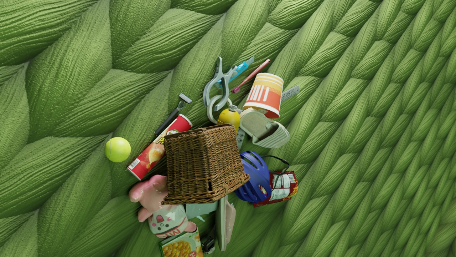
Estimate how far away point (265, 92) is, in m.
1.036
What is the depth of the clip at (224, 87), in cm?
100.4
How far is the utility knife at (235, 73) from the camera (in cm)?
106.5
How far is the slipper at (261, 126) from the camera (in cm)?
112.6
